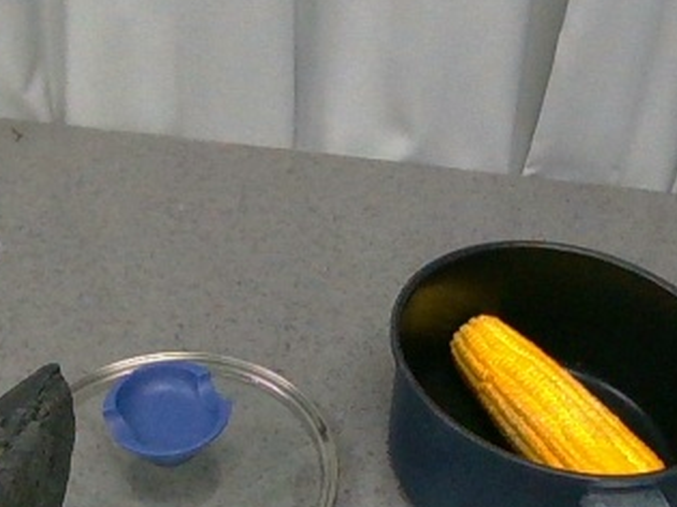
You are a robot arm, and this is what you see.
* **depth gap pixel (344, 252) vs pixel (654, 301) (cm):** 16
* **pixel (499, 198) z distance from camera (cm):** 69
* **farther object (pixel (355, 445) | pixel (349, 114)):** pixel (349, 114)
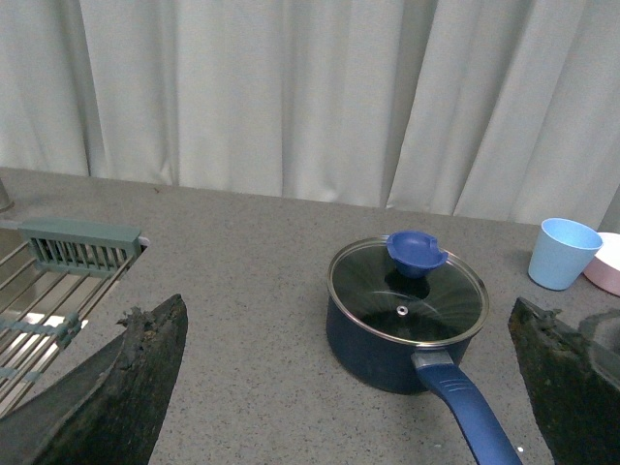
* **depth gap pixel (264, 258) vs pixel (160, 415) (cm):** 49
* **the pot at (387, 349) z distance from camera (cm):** 35
